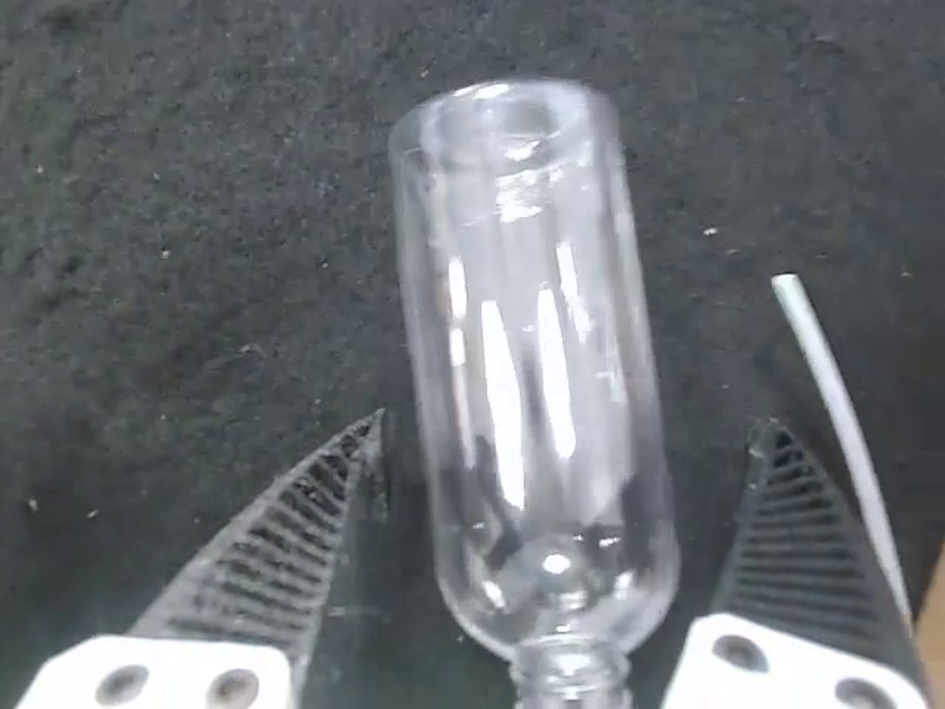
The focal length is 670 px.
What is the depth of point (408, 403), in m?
0.14
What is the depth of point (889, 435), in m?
0.14
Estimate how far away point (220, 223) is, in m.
0.15
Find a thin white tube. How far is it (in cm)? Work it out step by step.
Location: (827, 386)
Opposite edges: (785, 273), (907, 592)
Span in pixels = sqrt((907 - 785)^2 + (592 - 273)^2) = 342 px
True span: about 6.8 cm
Distance from the camera = focal length * true span / span in pixels = 670 * 6.8 / 342 = 13.3 cm
